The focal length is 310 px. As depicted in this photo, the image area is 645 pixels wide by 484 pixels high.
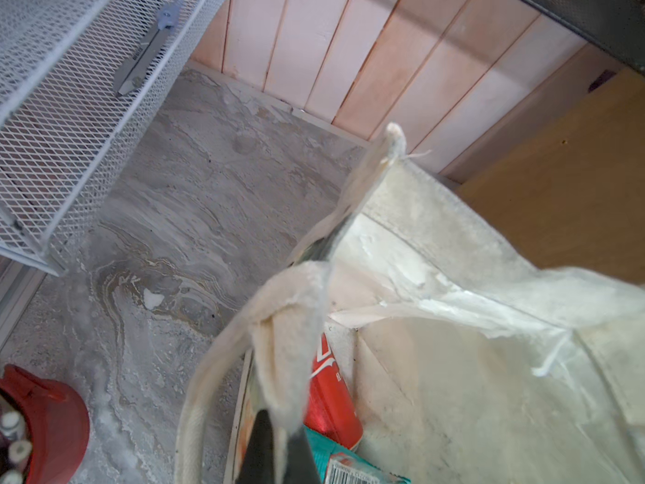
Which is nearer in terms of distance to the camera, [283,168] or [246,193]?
[246,193]

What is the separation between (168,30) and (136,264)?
21.0 centimetres

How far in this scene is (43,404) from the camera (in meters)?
0.171

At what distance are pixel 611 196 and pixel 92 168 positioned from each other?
0.397 metres

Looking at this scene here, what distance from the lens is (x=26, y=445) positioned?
0.106m

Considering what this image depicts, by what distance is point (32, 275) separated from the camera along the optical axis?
265 millimetres

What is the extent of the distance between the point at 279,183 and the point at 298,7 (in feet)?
0.647

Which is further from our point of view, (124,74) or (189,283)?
(189,283)

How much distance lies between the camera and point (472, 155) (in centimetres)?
52.4

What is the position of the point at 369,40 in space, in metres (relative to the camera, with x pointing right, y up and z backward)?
(0.055, 0.234, -0.405)

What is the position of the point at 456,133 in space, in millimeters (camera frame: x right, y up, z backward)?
(192, 149, -497)

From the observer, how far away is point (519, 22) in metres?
0.378

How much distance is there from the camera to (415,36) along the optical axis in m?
0.397

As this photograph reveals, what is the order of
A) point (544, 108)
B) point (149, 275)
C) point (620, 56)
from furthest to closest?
1. point (544, 108)
2. point (149, 275)
3. point (620, 56)

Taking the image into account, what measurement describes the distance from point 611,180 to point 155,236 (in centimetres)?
43.4

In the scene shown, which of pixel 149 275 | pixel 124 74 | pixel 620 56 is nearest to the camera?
pixel 124 74

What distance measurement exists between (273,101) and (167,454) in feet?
1.409

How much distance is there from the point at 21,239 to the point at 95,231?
0.213 m

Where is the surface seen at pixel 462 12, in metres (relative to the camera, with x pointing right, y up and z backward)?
(0.150, 0.235, -0.373)

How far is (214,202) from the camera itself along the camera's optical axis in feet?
1.193

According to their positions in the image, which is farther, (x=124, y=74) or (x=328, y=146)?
(x=328, y=146)

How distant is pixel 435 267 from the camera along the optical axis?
0.145 m

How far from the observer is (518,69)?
0.417 meters
